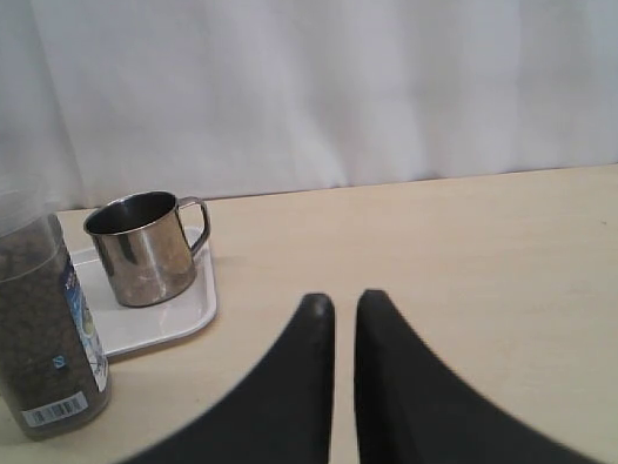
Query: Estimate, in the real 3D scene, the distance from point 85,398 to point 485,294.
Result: The direct distance between point 85,398 and point 485,294 works out to 334 millimeters.
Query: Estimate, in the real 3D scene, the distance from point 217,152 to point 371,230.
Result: The direct distance between point 217,152 and point 371,230 works out to 247 millimeters.
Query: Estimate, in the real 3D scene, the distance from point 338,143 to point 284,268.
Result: The direct distance between point 338,143 and point 284,268 works out to 221 millimeters.
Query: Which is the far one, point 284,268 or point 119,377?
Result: Given point 284,268 and point 119,377, the farther one from the lens is point 284,268.
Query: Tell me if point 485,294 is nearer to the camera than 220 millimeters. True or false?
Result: false
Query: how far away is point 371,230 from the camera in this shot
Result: From where the picture was taken, point 371,230 is about 654 millimeters away.
